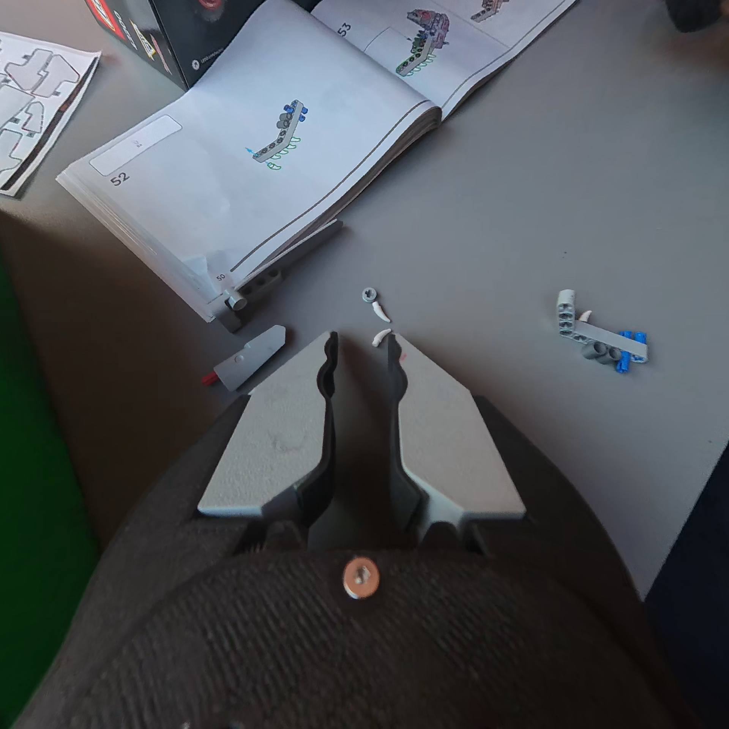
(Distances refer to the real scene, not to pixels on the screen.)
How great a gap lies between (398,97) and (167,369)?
0.658 feet

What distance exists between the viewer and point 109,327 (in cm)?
15.2

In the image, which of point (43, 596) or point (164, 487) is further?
point (43, 596)

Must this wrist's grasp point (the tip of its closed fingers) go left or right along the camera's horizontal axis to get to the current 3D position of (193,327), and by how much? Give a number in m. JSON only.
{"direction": "left", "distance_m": 0.087}

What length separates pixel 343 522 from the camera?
13.6 centimetres

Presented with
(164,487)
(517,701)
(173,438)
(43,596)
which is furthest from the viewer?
(173,438)

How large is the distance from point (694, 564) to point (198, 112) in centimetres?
36.4

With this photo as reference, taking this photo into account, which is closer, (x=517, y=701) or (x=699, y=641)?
(x=517, y=701)

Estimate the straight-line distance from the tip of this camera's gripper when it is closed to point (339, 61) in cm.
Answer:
17.3

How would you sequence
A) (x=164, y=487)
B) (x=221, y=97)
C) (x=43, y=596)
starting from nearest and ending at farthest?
(x=164, y=487)
(x=43, y=596)
(x=221, y=97)

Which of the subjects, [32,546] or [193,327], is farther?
[193,327]

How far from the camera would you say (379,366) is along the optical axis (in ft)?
0.515

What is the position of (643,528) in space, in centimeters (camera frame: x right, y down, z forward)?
(13.1, 7.7, 14.4)

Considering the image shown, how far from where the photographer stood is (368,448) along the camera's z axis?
14.6cm

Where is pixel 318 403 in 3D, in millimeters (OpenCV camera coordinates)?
(-14, 12, 91)

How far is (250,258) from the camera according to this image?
6.19 inches

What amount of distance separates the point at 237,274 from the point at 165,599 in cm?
13.9

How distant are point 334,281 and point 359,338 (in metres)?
0.036

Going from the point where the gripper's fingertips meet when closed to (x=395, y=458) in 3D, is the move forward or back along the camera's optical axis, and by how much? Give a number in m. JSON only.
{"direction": "back", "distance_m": 0.078}

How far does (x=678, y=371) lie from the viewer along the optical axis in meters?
0.168

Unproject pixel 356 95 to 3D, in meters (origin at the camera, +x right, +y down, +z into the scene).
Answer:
(-0.005, -0.161, 0.182)

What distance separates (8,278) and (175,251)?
0.084 metres

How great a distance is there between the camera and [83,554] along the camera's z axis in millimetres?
116

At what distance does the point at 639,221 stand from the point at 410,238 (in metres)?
0.150

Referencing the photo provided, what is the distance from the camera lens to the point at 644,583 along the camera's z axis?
138 mm

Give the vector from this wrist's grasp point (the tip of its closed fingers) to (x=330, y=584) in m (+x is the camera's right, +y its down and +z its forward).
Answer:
(-0.005, 0.050, -0.103)

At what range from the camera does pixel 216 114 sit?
0.186 m
